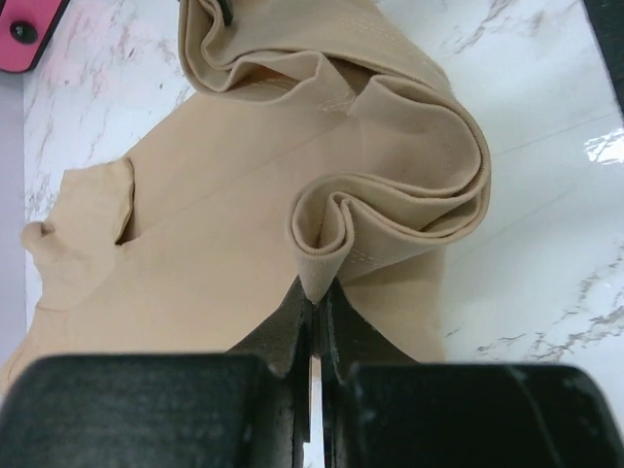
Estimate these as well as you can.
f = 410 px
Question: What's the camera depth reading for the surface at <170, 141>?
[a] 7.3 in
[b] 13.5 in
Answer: b

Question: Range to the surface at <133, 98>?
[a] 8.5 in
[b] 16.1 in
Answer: b

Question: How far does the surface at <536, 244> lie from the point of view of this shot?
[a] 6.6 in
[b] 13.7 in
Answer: a

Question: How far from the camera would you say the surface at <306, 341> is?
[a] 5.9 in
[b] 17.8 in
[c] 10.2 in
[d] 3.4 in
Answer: d

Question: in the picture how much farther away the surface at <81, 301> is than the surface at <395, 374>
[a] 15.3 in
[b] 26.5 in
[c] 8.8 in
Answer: a

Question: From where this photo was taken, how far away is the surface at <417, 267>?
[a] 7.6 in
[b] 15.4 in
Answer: a

